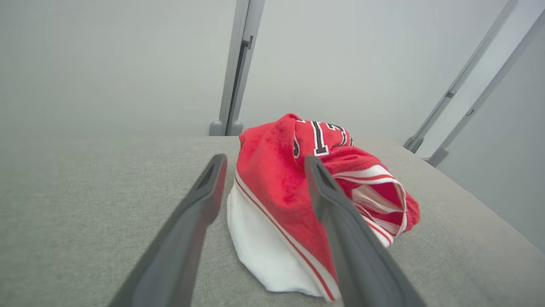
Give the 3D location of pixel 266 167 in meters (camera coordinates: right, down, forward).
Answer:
(-0.004, 0.019, 0.191)

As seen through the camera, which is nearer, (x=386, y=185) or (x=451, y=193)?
(x=386, y=185)

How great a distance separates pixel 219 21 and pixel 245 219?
1.636ft

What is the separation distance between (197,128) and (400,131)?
3.418ft

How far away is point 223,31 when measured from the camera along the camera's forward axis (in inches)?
20.92

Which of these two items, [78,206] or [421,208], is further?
[421,208]

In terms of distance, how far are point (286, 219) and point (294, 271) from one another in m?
0.058

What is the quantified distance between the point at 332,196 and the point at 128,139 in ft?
1.121

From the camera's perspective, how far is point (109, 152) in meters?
0.281

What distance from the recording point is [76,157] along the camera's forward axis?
259 millimetres

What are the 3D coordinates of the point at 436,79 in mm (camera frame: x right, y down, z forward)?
(785, -325, 971)

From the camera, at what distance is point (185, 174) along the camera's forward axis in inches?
10.88

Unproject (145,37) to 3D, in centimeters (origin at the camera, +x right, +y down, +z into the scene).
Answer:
(-29.2, -25.5, 47.5)

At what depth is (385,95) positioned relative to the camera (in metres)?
0.912

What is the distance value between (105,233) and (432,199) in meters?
0.492

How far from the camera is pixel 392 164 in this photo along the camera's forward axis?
17.86 inches

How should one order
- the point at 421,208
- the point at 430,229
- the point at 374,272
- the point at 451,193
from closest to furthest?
the point at 374,272 → the point at 430,229 → the point at 421,208 → the point at 451,193

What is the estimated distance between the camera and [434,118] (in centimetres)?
112.4

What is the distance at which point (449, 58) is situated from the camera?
913 mm

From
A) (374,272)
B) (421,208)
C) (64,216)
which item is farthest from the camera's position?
(421,208)

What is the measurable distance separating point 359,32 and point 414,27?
0.826 feet

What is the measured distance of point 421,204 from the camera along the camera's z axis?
357 millimetres

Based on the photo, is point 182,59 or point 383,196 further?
point 182,59
